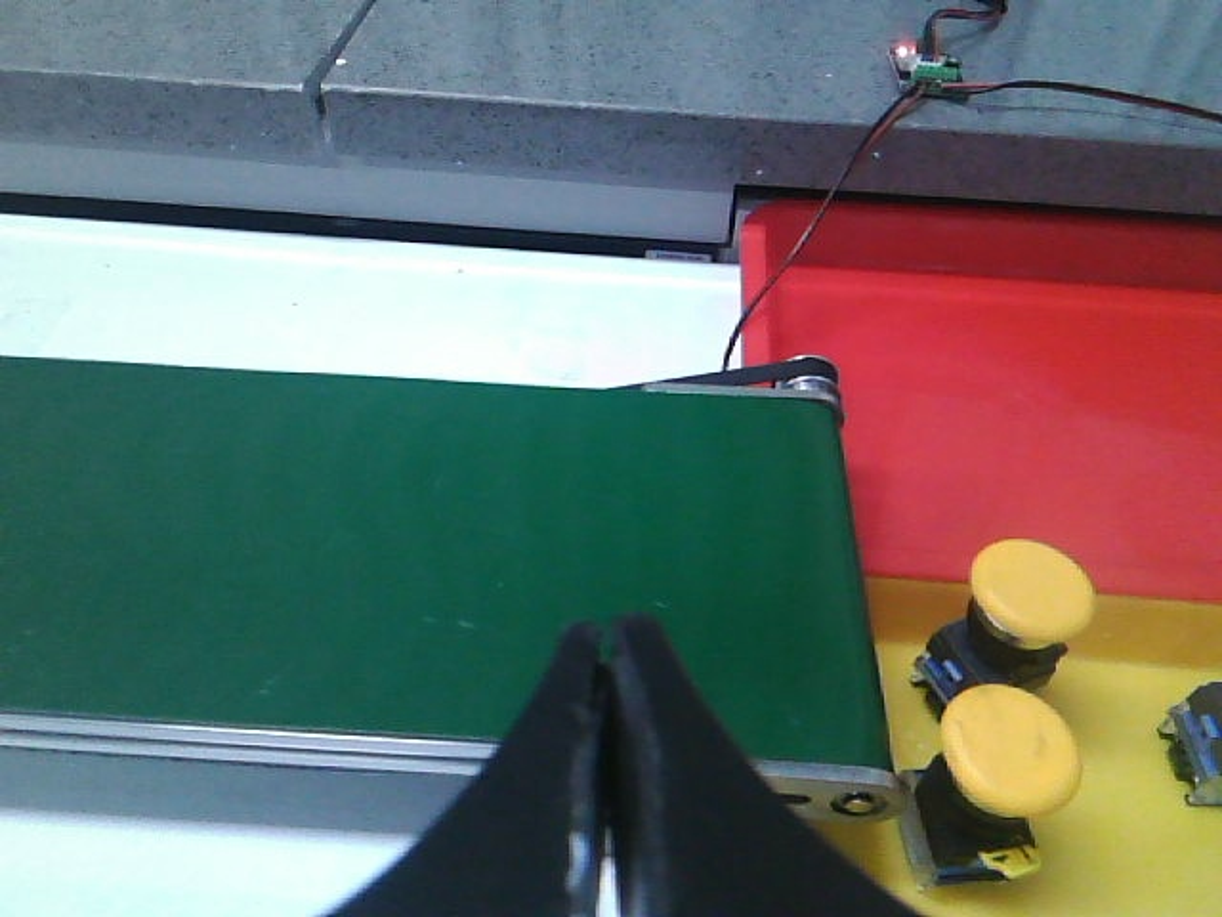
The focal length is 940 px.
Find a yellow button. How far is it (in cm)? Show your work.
Pixel: (1007, 746)
Edges: (944, 750), (1075, 750)
Span in pixels = 1075 − 944 = 131 px
Real span ≈ 3.6 cm
Distance = focal length × real span ÷ span in pixels = 940 × 3.6 ÷ 131 = 25.8 cm
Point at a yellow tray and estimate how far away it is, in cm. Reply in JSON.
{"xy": [1127, 849], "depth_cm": 31.7}
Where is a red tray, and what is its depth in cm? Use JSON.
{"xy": [1028, 354], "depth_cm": 48.8}
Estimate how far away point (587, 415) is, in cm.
36.0
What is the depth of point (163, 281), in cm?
52.7
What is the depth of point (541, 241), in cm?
55.7
